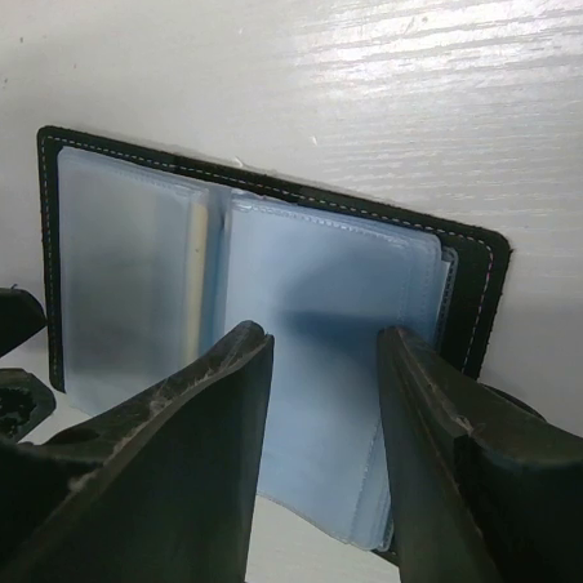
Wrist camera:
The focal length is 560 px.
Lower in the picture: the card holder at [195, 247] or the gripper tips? The gripper tips
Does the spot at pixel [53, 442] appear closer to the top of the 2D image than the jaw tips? No
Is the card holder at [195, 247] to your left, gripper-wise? Yes
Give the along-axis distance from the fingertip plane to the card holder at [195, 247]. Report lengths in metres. 0.03 m
